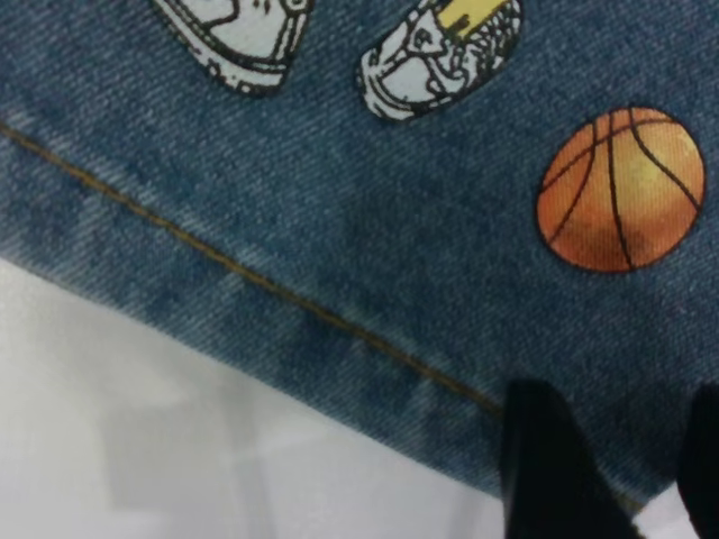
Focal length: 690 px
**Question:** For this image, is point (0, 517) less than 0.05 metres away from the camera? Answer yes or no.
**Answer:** no

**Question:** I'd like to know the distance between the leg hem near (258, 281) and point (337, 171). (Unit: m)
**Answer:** 0.022 metres

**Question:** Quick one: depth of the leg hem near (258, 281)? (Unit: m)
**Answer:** 0.110 metres

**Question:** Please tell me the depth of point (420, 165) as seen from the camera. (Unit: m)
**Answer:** 0.108 metres

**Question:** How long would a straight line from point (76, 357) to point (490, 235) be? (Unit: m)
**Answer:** 0.071 metres

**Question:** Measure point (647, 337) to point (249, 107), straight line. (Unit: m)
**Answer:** 0.078 metres

